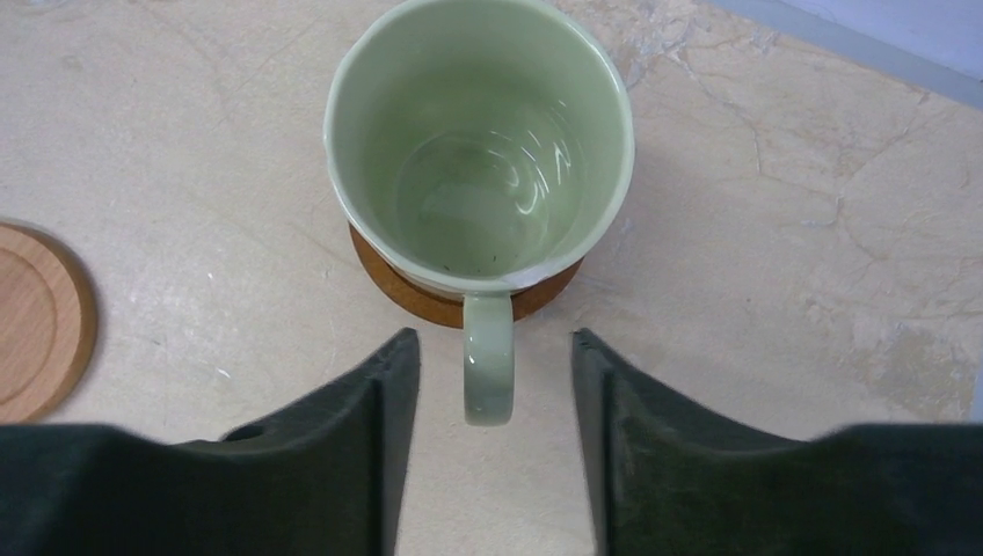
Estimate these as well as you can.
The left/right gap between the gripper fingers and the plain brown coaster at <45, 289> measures 18.7 cm to the left.
